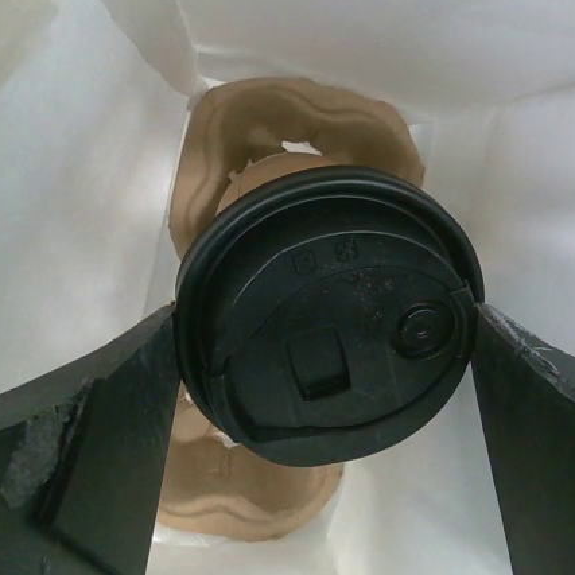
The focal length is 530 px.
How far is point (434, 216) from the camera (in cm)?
13.5
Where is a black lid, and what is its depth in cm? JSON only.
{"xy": [329, 292], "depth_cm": 12.3}
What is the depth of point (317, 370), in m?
0.129
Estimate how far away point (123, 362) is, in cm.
10.3
